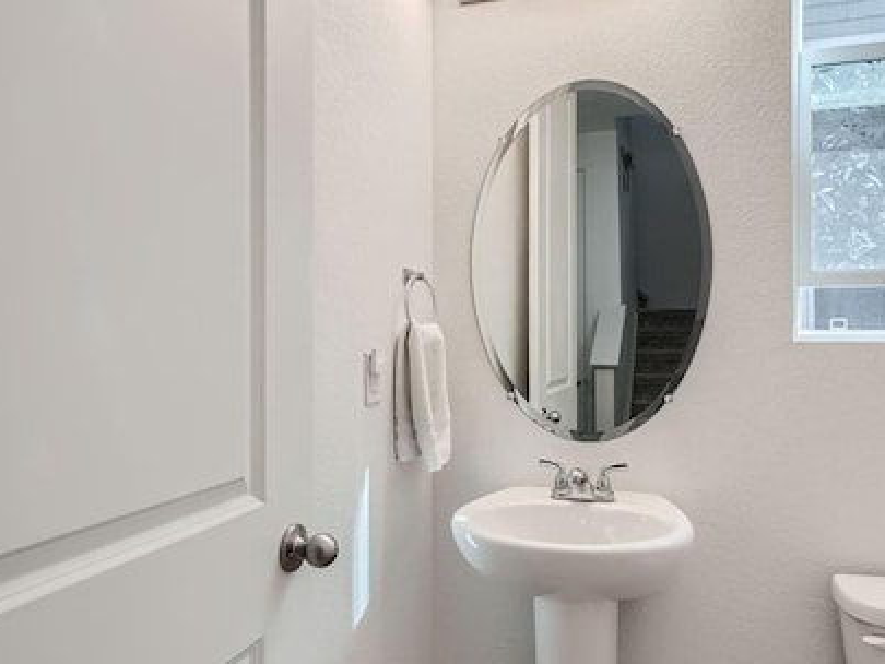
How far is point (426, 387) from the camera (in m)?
1.56
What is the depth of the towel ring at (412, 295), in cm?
161.8
